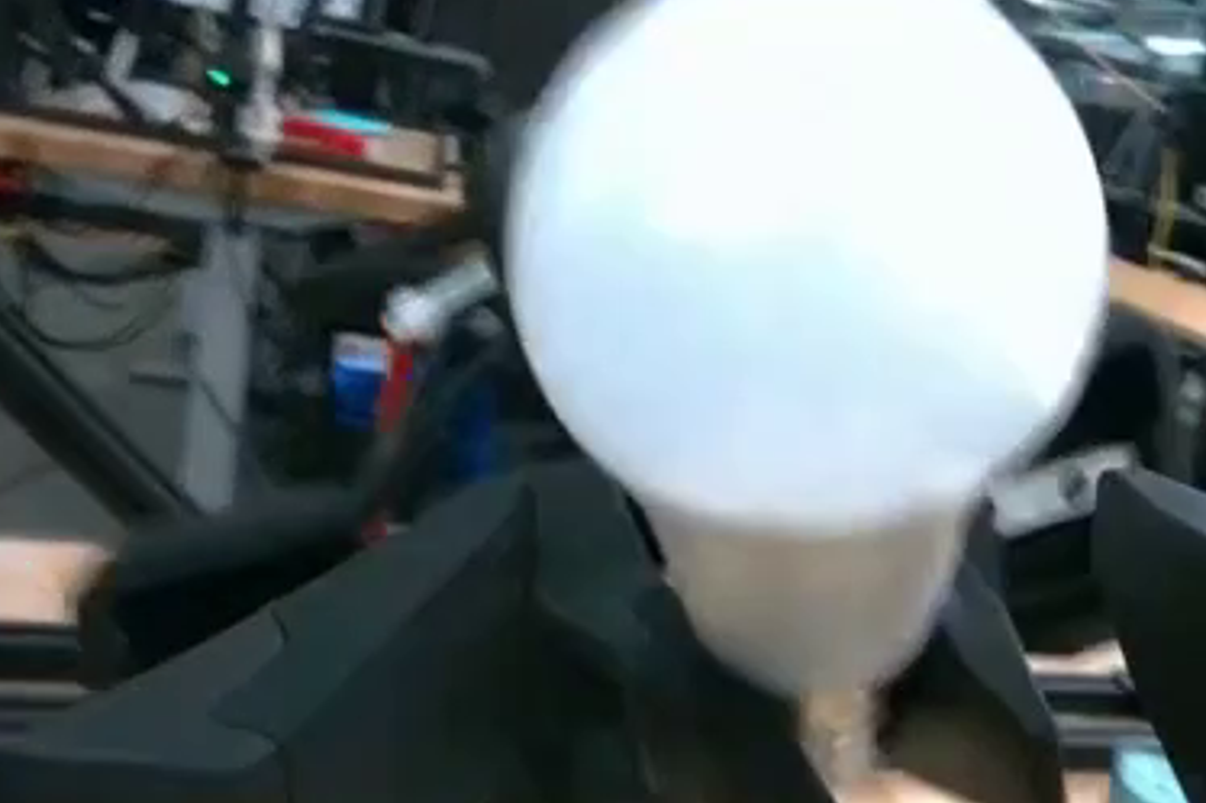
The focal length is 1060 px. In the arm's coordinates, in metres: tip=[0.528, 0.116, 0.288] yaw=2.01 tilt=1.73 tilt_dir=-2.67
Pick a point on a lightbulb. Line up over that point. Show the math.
Lightbulb: pixel (807, 343)
Where the gripper would land: (801, 683)
Gap right in the picture ~ -0.009 m
Gap up in the picture ~ -0.018 m (as if seen from straight overhead; perspective puts the point's pixel above the landing spot)
Picture right, in the arm's axes = (cos(yaw), sin(yaw)) = (cos(2.01), sin(2.01)) = (-0.425, 0.905)
Picture up, in the arm's axes = (-sin(yaw), cos(yaw)) = (-0.905, -0.425)
Move = gap right * picture right + gap up * picture up = -0.009 * (-0.425, 0.905) + (-0.018) * (-0.905, -0.425) = (0.020, 0.000) m
Target = tip + move = (0.528, 0.116) + (0.020, 0.000) = (0.548, 0.116) m
Distance to move = sqrt(0.020**2 + 0.000**2) = 0.02000 m
Lined up before the move (within 0.02 m)? 0.02000 >= 0.02, so no
